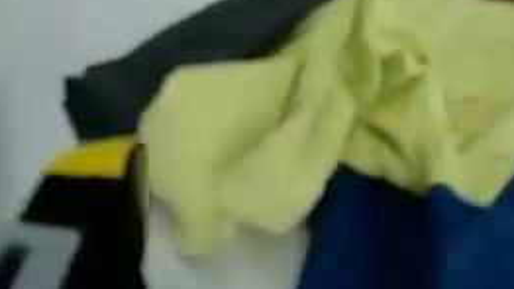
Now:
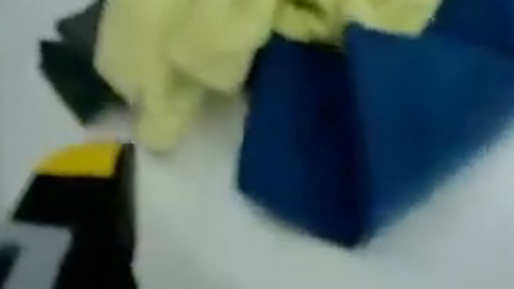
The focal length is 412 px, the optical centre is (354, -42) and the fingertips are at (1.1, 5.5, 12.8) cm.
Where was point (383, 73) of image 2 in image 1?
[470, 254]
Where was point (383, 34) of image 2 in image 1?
[473, 206]
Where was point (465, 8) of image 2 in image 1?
out of view
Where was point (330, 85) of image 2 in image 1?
[402, 234]
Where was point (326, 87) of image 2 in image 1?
[397, 235]
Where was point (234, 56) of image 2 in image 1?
[297, 202]
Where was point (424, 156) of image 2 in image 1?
out of view
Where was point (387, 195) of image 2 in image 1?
out of view
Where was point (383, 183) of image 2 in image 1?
out of view
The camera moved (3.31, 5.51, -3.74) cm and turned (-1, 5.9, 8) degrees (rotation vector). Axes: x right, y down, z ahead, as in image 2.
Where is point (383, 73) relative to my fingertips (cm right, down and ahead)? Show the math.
In image 1: (470, 254)
Lens distortion: too large to triangulate
Estimated depth: about 16.6 cm
Right of the camera: about 1.2 cm
Down from the camera: about 4.8 cm
Offset = (right, down, depth) - fingertips = (1.2, 4.8, 16.6) - (1.1, 5.5, 12.8) = (0.1, -0.7, 3.8) cm
Between the fingers? no
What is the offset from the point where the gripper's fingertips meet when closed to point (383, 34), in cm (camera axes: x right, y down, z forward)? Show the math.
In image 1: (473, 206)
Lens distortion: too large to triangulate
Estimated depth: about 18.0 cm
Right of the camera = (x - centre x) * depth / focal length = (383 - 354) * 18.0 / 412 = 1.3 cm
Down from the camera = (y - centre y) * depth / focal length = (34 - (-42)) * 18.0 / 412 = 3.3 cm
Offset = (right, down, depth) - fingertips = (1.3, 3.3, 18.0) - (1.1, 5.5, 12.8) = (0.2, -2.2, 5.2) cm
Between the fingers? no
